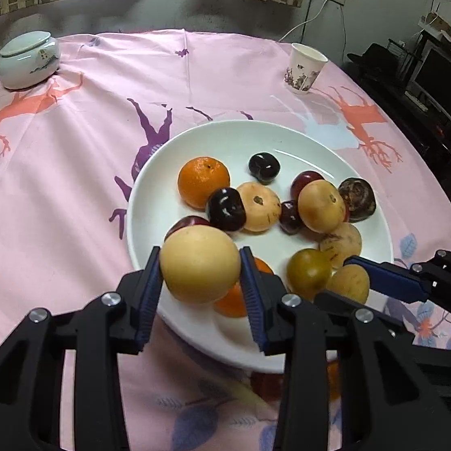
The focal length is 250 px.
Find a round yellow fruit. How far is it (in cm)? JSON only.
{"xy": [199, 258], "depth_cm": 9.9}
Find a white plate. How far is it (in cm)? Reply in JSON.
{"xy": [156, 204], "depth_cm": 21.3}
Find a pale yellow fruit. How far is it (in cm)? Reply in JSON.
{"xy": [350, 282], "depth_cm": 11.0}
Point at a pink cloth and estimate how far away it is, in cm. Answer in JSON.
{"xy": [9, 221], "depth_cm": 19.6}
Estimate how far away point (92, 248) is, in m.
0.193
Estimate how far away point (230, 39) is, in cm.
54.0
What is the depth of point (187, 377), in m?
0.142
